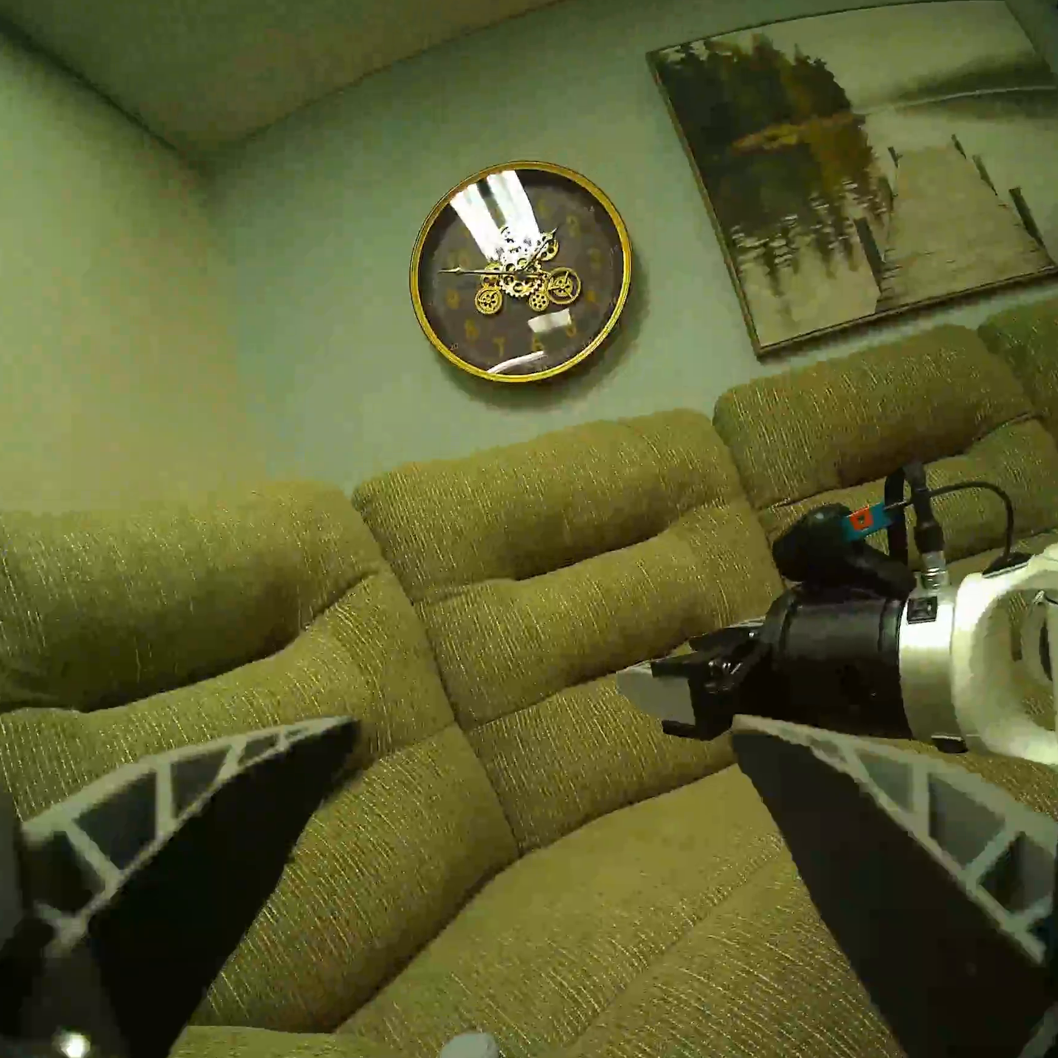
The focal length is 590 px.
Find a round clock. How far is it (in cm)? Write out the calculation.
Position in the image: (518, 277)
Opposite edges: (495, 380), (546, 164)
Size in the image = √((546 − 495)² + (380 − 164)²) = 222 px
True size ≈ 59.8 cm
Depth = focal length × true size ÷ size in the image = 590 × 59.8 ÷ 222 = 158.9 cm
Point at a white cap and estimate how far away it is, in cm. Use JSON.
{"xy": [469, 1056], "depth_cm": 23.0}
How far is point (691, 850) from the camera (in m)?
0.664
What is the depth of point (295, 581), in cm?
81.1
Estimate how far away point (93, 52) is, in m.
1.158
